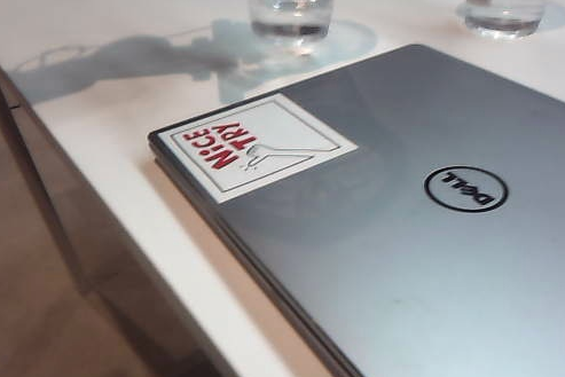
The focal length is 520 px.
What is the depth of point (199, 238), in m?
0.278
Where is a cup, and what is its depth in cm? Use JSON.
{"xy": [497, 12], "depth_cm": 44.5}
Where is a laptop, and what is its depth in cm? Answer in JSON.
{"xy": [429, 211], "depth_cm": 25.2}
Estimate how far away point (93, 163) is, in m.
0.339
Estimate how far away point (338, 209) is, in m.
0.258
